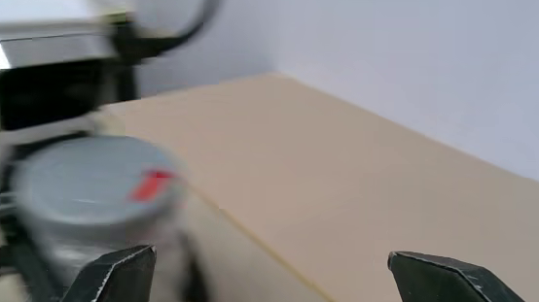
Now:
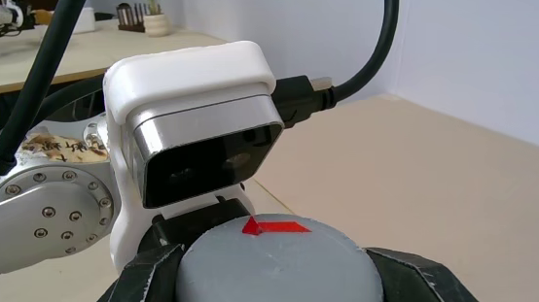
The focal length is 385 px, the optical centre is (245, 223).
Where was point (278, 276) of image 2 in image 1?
[110, 176]
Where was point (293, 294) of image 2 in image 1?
[119, 186]
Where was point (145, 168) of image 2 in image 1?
out of view
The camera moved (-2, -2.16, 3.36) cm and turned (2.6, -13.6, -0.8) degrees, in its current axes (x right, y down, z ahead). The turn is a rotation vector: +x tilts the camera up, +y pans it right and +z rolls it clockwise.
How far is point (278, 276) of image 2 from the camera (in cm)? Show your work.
Same point in image 1: (110, 176)
Lens distortion: small
With the camera's turn undone = (110, 176) rotated by (-2.6, 13.6, 0.8) degrees = (207, 195)
Disparity in y = 195 − 276 = -81 px
Pixels from centre = 195 − 223 = -28 px
Depth = (focal length × move down − pixels from centre × move ahead) / disparity = (385 × (-2.16) − (-28) × 3.36) / (-81) = (-831.6 − (-94.08)) / (-81) = -737.52 / (-81) = 9.1 cm
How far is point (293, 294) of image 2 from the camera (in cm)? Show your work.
Same point in image 1: (119, 186)
Lens distortion: small
With the camera's turn undone = (119, 186) rotated by (-2.6, 13.6, 0.8) degrees = (215, 204)
Disparity in y = 204 − 294 = -90 px
Pixels from centre = 204 − 223 = -19 px
Depth = (focal length × move down − pixels from centre × move ahead) / disparity = (385 × (-2.16) − (-19) × 3.36) / (-90) = (-831.6 − (-63.84)) / (-90) = -767.76 / (-90) = 8.5 cm
